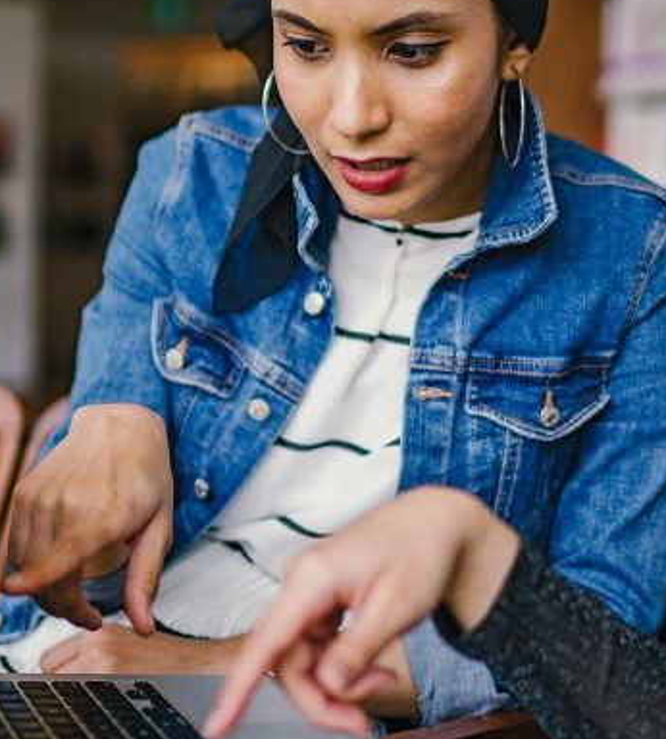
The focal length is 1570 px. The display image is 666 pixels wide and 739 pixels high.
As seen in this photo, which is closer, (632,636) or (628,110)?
(632,636)

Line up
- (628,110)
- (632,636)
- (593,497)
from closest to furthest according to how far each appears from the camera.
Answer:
(632,636)
(593,497)
(628,110)

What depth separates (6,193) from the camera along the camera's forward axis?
28.1 feet

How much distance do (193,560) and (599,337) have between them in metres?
0.41

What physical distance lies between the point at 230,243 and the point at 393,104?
0.26m

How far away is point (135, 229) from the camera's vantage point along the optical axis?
1482 millimetres

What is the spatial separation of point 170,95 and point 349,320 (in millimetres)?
10356

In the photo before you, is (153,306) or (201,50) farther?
(201,50)

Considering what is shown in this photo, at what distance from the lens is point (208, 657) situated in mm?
1298

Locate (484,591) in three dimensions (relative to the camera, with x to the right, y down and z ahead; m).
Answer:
(0.09, 0.13, 0.94)

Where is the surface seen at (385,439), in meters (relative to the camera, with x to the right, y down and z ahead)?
(0.05, 0.06, 1.36)

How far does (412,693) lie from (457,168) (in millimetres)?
421

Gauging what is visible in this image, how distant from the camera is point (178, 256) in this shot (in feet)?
4.71

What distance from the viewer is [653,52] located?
12.1 ft

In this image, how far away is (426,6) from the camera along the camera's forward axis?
1.16 meters

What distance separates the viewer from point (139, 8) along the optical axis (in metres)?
11.5

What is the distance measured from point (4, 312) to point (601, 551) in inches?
300

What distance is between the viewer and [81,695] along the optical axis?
1.07m

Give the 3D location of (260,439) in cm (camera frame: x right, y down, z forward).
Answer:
(-6, 6, 137)

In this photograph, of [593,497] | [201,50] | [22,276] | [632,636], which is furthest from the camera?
[201,50]

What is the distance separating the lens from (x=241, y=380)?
1.39 m

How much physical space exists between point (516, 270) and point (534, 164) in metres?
0.09
